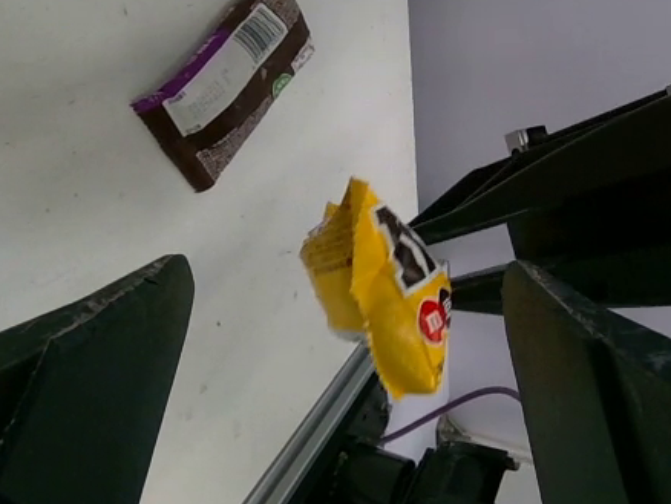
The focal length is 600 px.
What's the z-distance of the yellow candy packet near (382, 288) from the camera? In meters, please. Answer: 0.163 meters
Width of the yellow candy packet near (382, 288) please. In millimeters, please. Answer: 35 millimeters
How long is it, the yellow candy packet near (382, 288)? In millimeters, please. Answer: 53 millimeters
